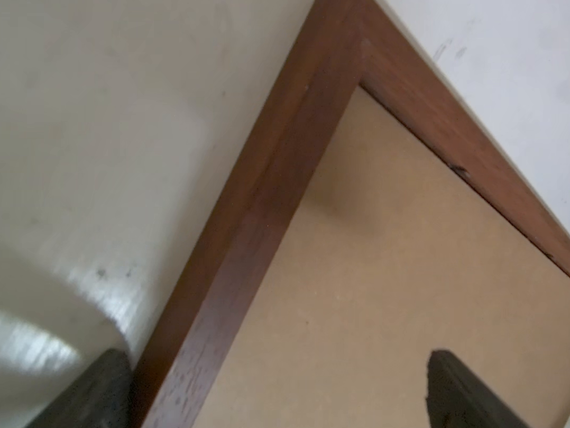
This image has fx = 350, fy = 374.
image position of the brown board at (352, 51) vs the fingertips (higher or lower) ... higher
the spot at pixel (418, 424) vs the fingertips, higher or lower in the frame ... lower
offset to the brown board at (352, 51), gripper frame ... 1 in to the right, 3 in up, 1 in forward
